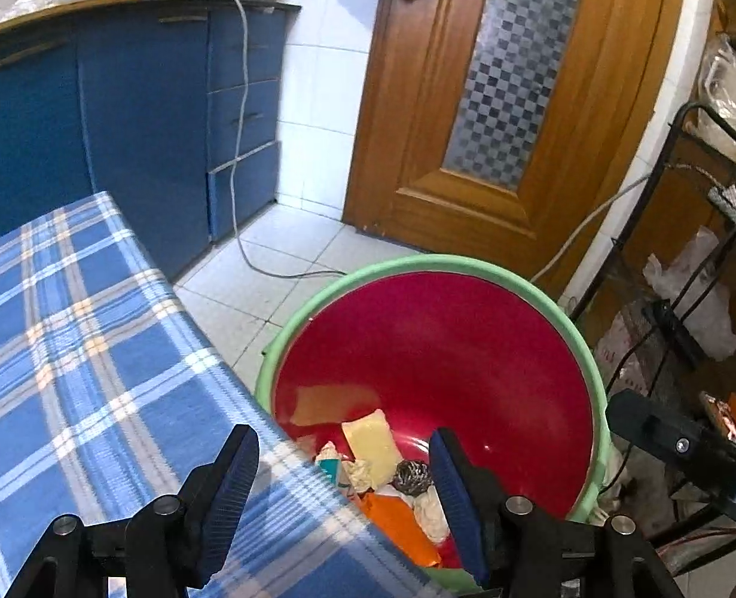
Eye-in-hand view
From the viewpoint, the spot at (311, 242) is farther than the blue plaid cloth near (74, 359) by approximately 43.3 inches.
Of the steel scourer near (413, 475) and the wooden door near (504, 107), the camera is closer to the steel scourer.
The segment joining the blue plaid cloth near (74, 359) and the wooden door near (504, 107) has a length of 45.0 inches.
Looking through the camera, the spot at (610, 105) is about 32.0 inches away.
